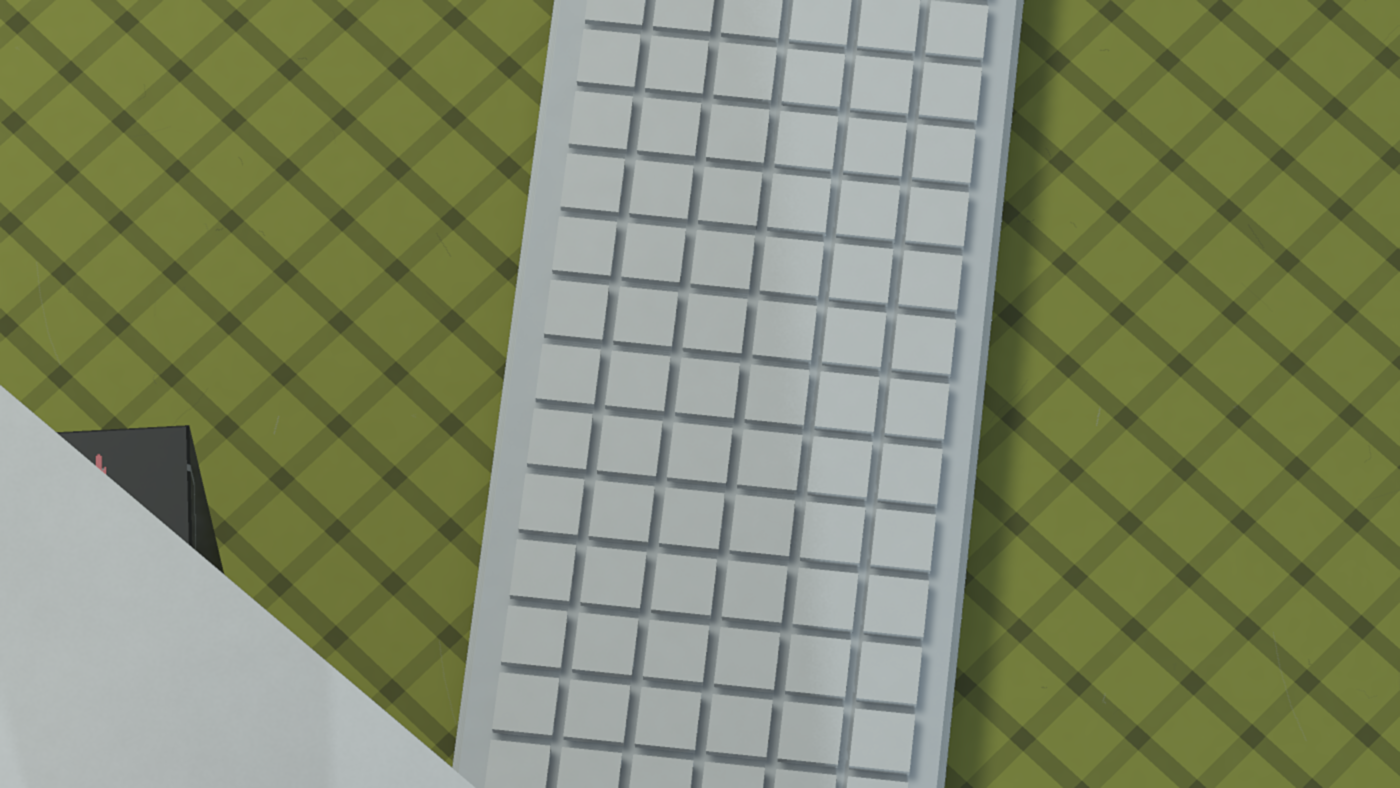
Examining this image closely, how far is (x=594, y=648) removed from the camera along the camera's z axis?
1613mm

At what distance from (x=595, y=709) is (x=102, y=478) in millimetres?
619

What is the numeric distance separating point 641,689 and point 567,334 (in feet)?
0.342

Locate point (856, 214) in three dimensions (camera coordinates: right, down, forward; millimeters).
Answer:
(43, -49, 1660)

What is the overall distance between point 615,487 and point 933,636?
3.73 inches

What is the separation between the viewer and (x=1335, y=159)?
1.685 meters

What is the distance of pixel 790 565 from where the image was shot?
63.96 inches

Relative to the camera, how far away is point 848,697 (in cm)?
161.0

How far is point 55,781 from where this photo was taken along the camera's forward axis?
3.203ft

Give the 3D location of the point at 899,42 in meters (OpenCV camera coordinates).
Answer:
(0.055, -0.097, 1.679)

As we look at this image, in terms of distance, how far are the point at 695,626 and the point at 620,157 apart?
0.140 metres

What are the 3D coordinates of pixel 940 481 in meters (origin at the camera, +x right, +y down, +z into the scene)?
(0.065, 0.024, 1.633)

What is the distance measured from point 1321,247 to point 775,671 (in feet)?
0.658

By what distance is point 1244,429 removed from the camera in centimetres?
165.5

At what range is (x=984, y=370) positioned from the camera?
5.403 ft

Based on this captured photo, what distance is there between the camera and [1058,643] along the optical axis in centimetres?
163.2

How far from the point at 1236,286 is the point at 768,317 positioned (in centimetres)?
13.1

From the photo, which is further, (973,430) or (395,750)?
(973,430)

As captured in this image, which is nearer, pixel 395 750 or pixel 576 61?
pixel 395 750

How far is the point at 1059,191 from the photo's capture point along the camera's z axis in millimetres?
1682

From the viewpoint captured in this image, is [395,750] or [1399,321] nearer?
[395,750]
